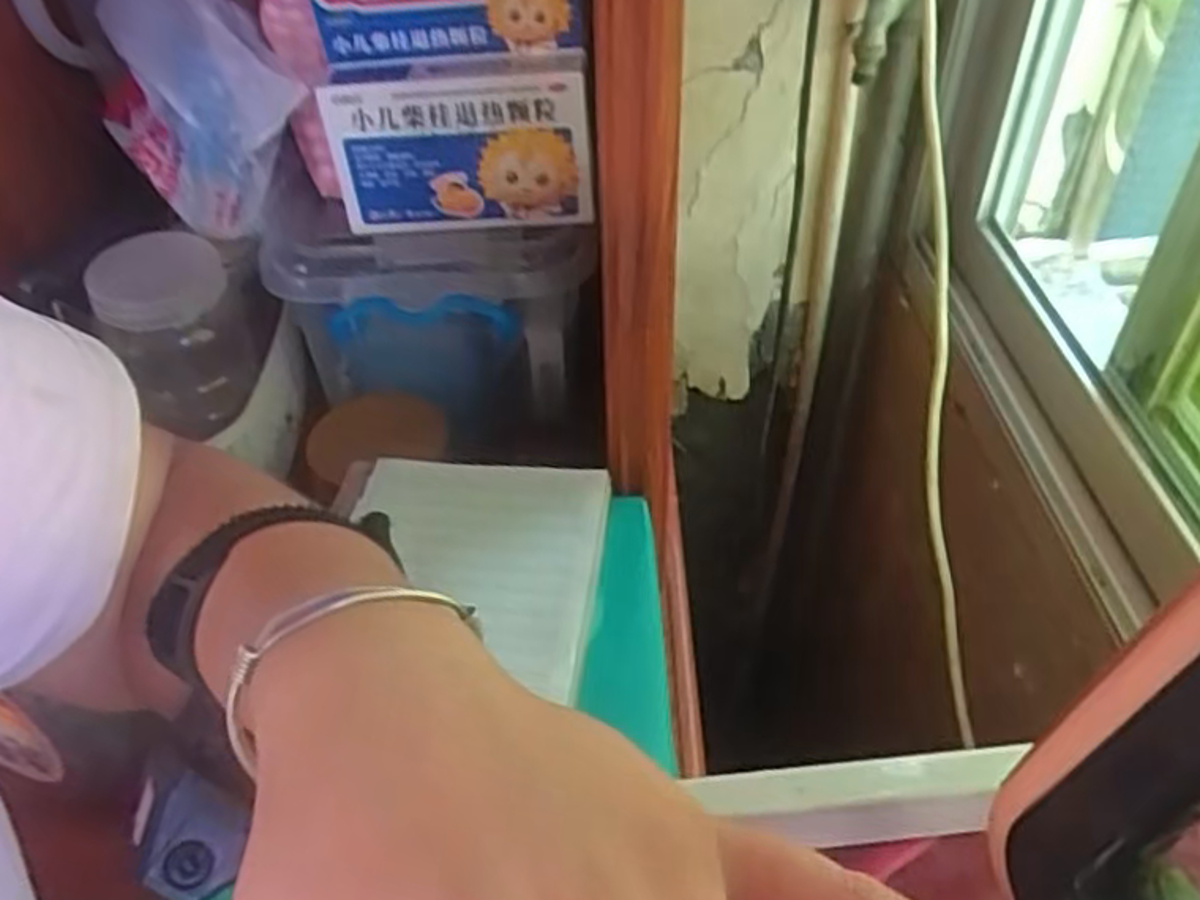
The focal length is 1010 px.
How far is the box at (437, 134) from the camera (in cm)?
57.1
